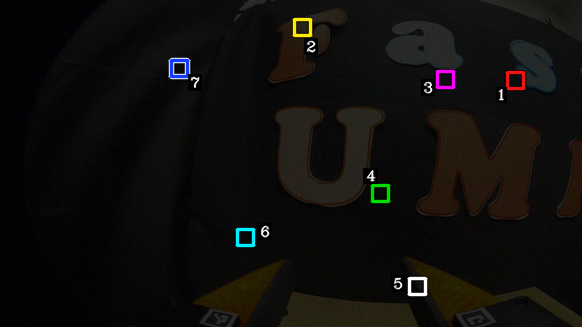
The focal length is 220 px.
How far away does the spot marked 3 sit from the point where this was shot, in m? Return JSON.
{"result_m": 0.461}
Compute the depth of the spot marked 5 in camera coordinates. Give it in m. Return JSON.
{"result_m": 0.088}
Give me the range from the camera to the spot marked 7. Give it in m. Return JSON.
{"result_m": 0.615}
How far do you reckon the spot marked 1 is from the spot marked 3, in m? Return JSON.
{"result_m": 0.258}
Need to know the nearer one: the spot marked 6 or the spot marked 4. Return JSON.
{"result": "spot marked 4"}
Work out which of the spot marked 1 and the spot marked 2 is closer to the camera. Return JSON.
{"result": "spot marked 1"}
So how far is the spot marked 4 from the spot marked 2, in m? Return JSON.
{"result_m": 0.737}
